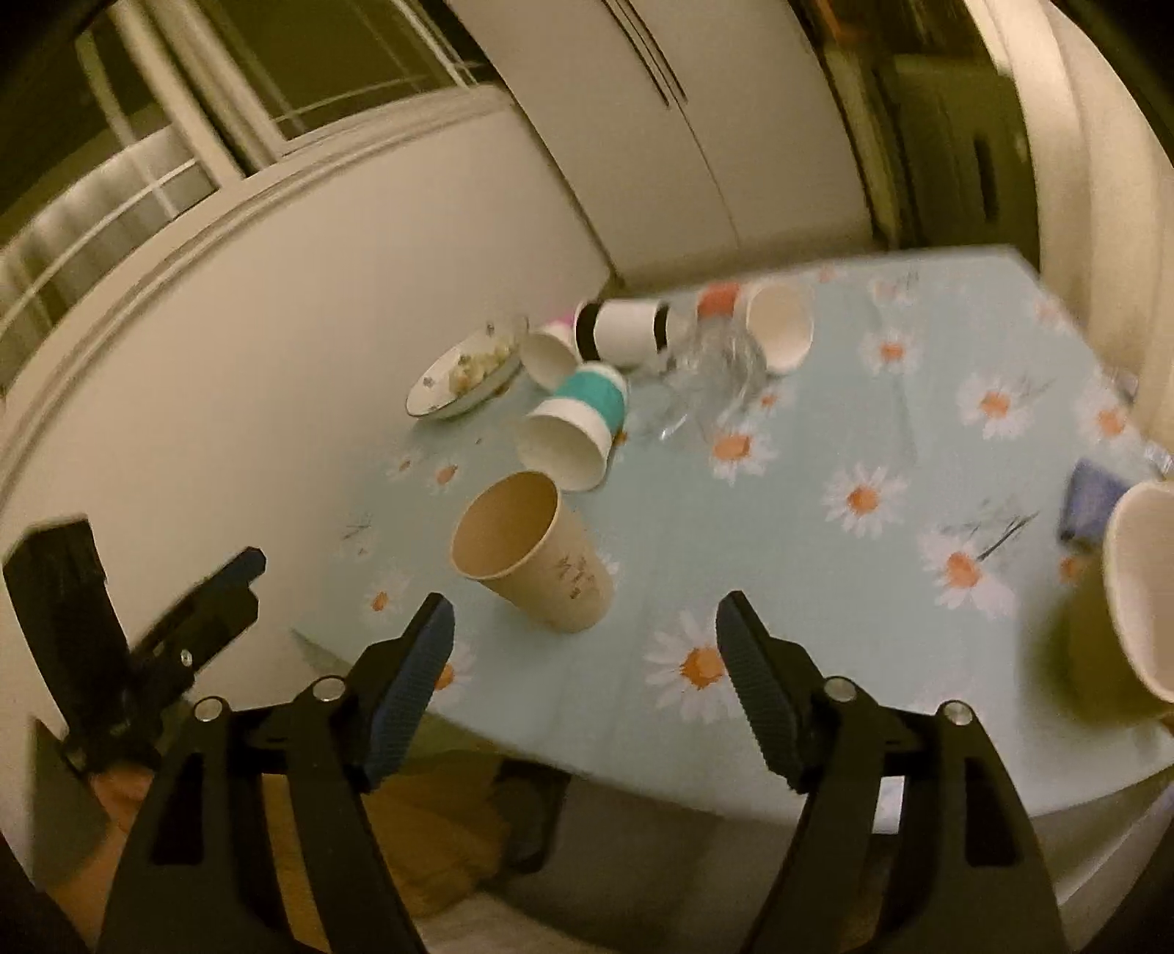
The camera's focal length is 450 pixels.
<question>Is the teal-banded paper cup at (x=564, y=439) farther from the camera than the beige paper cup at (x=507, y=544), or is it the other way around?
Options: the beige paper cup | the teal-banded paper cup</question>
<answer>the teal-banded paper cup</answer>
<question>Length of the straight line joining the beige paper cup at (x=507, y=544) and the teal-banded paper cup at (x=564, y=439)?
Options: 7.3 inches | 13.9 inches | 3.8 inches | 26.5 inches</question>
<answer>3.8 inches</answer>
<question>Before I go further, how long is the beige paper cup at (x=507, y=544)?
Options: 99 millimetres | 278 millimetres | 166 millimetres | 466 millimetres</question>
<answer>99 millimetres</answer>
